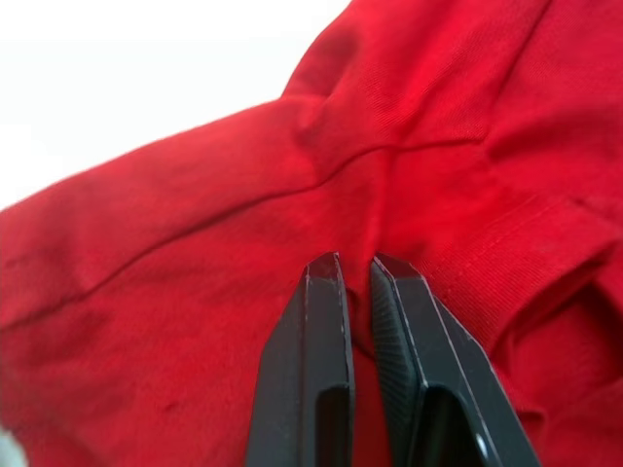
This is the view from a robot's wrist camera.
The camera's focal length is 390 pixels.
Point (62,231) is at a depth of 10.4 centimetres.
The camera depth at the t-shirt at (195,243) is 10.4 centimetres.
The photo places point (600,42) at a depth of 10.6 centimetres.
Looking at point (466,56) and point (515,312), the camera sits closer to point (515,312).
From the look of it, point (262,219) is 10.5 centimetres from the camera.
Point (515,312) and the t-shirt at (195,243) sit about 7.9 centimetres from each other.
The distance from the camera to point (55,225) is 10.5 centimetres.
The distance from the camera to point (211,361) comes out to 9.2 centimetres.
